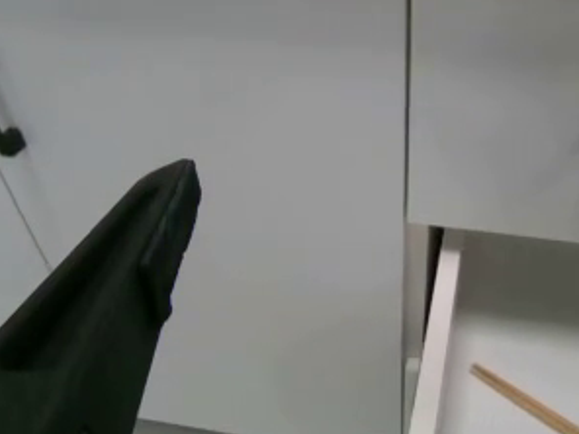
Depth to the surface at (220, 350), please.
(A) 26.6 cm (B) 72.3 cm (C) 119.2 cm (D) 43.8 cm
B
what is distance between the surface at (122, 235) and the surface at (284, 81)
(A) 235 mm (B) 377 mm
B
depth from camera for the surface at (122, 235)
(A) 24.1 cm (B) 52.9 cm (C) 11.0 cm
C
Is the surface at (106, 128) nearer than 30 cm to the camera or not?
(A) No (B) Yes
A
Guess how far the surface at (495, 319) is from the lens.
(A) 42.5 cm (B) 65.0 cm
B
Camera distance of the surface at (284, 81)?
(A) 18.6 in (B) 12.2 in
A
